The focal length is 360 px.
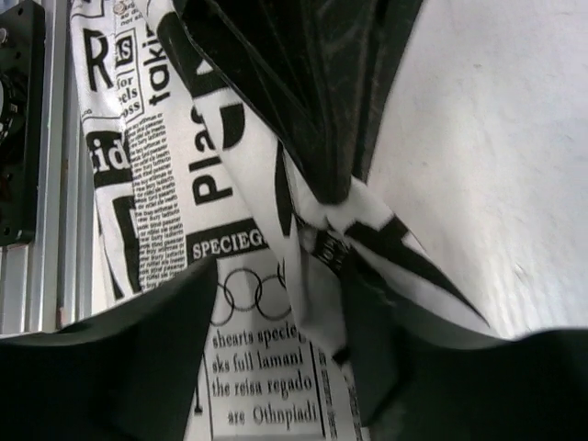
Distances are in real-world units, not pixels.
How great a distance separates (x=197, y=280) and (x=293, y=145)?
57 mm

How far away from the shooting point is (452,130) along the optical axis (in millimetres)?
150

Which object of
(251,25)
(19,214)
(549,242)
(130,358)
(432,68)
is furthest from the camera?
(19,214)

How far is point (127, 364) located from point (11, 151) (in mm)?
279

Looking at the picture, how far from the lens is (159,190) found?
0.210 m

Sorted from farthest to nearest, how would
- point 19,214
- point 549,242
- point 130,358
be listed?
point 19,214, point 549,242, point 130,358

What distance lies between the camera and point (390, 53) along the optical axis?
0.313 ft

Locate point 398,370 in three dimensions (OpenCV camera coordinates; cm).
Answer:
(2.1, 3.0, 7.4)

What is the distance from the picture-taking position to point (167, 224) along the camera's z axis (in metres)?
0.203

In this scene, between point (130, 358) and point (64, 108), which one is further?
point (64, 108)

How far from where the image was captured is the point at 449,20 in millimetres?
155

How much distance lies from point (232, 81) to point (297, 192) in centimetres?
5.0

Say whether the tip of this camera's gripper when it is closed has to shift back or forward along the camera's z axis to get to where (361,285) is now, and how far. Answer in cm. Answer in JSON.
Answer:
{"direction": "back", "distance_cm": 3.8}

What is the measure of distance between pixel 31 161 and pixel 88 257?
3.83 inches

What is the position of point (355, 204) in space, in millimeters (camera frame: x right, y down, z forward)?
(22, -8, 129)

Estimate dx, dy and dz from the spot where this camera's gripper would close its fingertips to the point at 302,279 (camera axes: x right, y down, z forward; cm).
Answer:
(1.0, 0.6, 0.2)

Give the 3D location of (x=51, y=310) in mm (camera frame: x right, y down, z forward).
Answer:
(-160, 55, 235)

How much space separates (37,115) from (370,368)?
0.301 m

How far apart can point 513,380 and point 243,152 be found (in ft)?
0.449

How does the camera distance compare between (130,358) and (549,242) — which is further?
(549,242)

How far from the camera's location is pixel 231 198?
0.614 feet

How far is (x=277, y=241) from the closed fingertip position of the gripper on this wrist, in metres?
0.011

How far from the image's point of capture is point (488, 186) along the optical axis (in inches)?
5.57

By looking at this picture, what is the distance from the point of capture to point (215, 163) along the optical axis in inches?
7.68

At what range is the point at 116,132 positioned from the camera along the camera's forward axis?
232 millimetres

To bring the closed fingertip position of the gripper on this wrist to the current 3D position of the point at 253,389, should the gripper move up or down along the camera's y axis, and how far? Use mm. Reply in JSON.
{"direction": "down", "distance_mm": 59}

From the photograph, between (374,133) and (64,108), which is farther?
(64,108)
